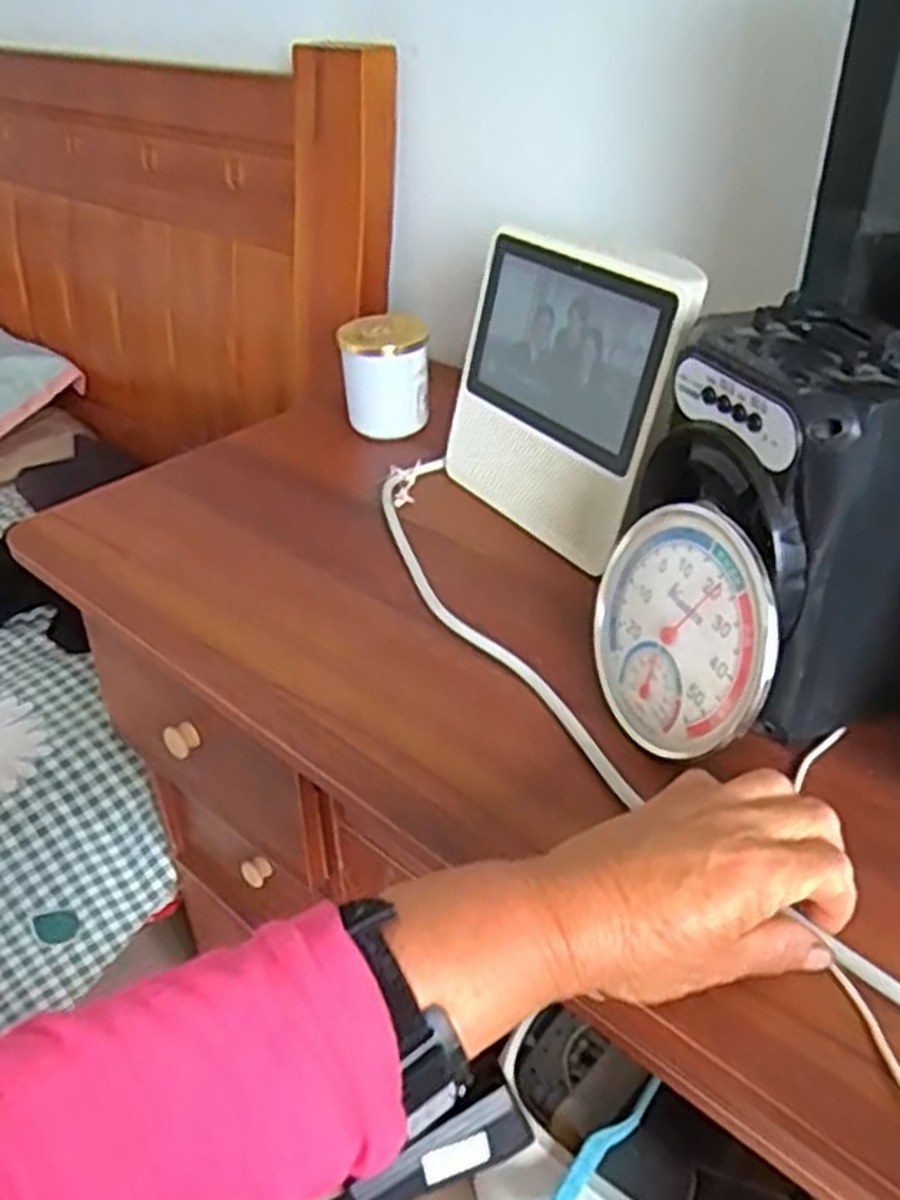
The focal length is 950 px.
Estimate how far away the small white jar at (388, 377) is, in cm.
78.2
